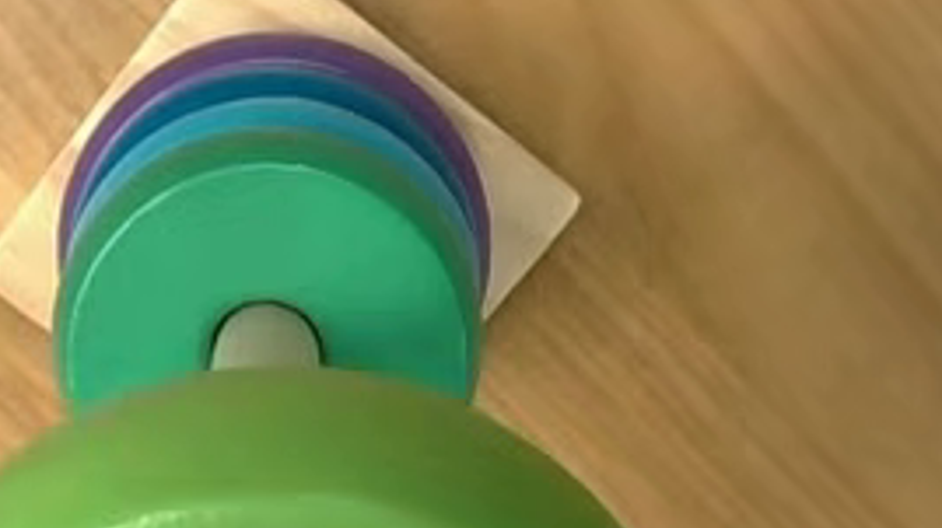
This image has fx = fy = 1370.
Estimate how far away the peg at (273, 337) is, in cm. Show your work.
Actual size: about 1.3 cm
Edge pixels: (215, 337), (316, 337)
Size in pixels = 316 - 215 = 101 px
Distance = focal length * actual size / size in pixels = 1370 * 1.3 / 101 = 17.6 cm
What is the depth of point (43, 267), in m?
0.265
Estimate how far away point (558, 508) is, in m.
0.079
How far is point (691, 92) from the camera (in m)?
0.271
